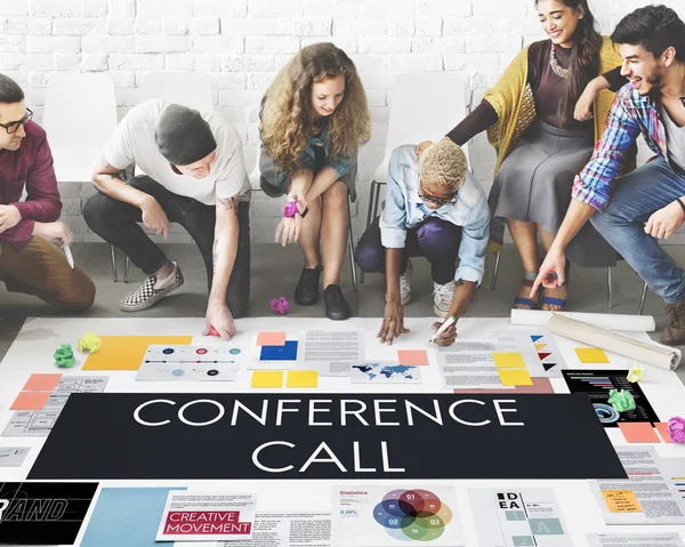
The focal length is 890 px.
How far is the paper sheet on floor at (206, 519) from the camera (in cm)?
271.1
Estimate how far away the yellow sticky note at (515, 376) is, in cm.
349.6
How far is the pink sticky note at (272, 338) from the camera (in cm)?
377.1
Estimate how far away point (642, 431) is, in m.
3.168
